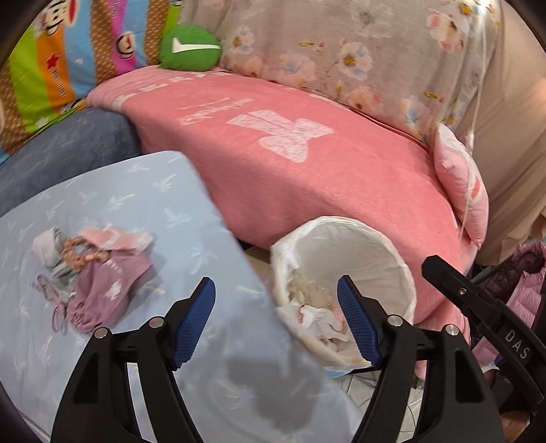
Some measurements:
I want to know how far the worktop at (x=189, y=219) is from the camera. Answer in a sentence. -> The camera's distance to the worktop at (x=189, y=219) comes out to 313 mm.
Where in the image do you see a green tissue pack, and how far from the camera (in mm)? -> I can't see the green tissue pack here.
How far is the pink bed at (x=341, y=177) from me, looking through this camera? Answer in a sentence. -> The distance between the lens and the pink bed at (x=341, y=177) is 415 mm.
